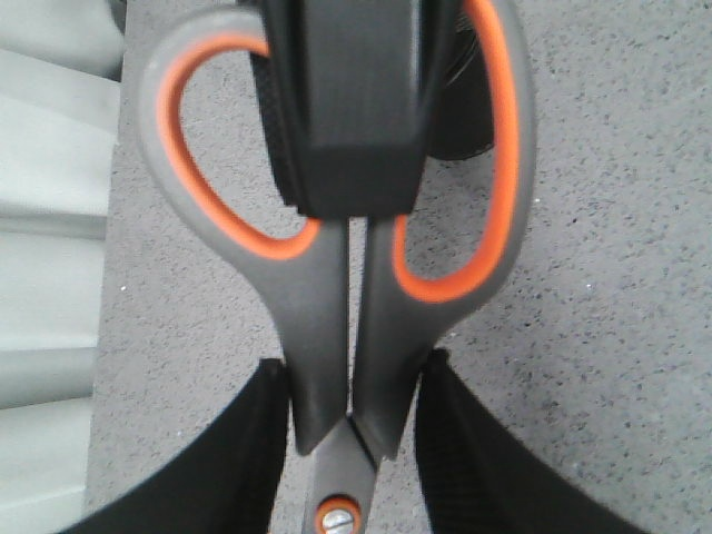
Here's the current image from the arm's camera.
Q1. depth from camera for the spot at pixel (439,285)
[centimeters]
A1. 10.2

Q2. Please report the distance between the lens and the spot at pixel (613,326). [centimeters]
A2. 27.6

Q3. The spot at pixel (481,21) or the spot at pixel (428,461): which one is farther away from the camera?
A3. spot at pixel (428,461)

